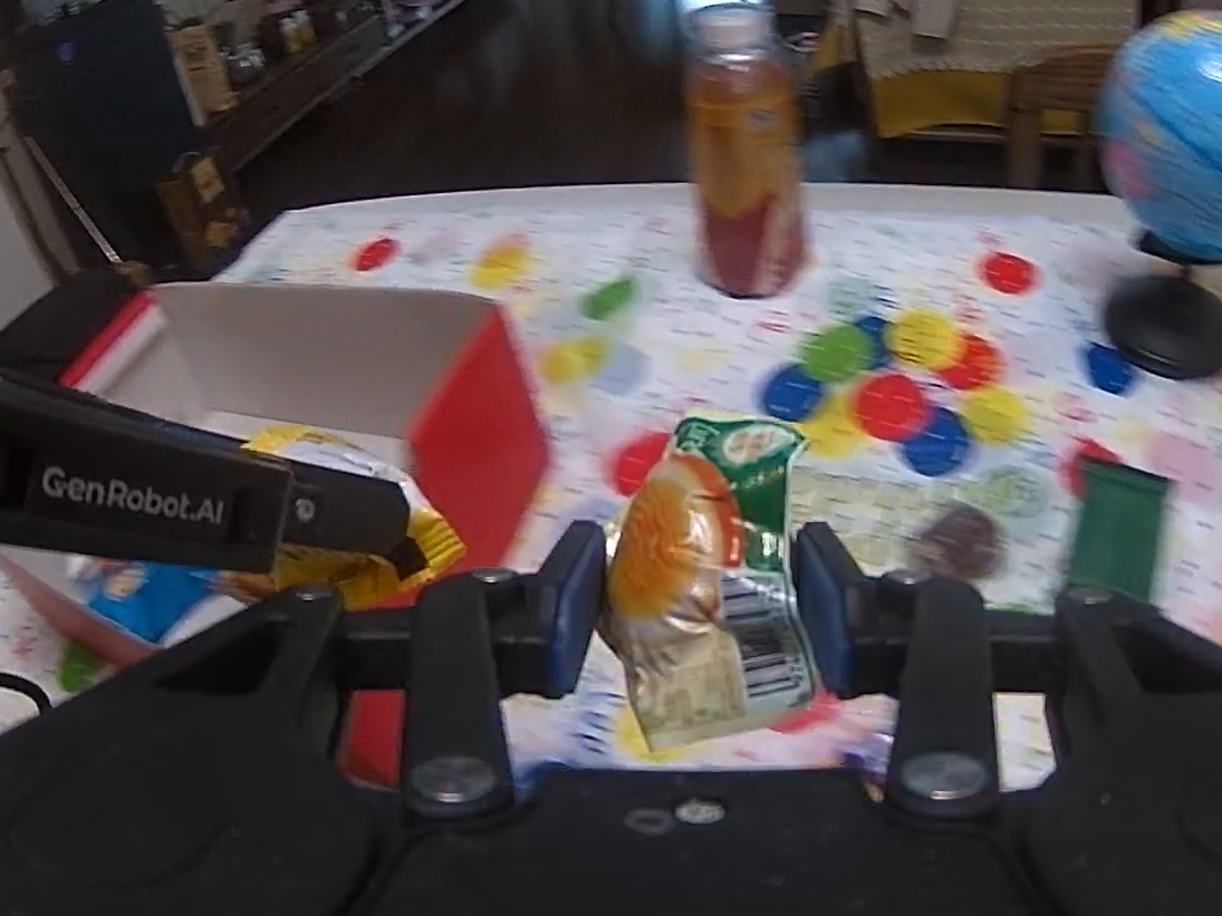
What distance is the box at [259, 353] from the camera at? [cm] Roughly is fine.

47

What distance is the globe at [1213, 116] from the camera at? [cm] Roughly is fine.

34

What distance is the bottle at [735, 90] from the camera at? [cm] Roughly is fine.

47

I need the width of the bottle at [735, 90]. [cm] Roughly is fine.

7

